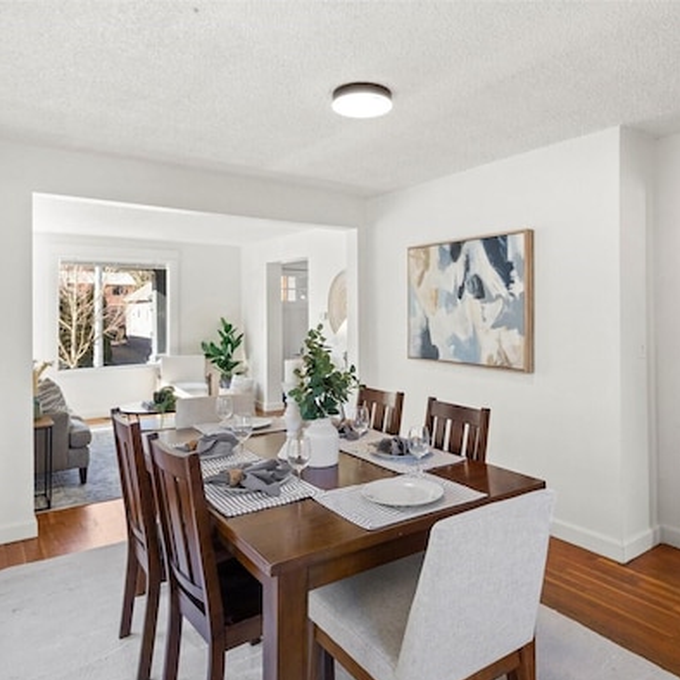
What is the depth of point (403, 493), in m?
1.975
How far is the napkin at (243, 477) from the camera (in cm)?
207.2
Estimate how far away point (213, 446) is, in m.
2.482
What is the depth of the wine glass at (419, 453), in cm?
243.8
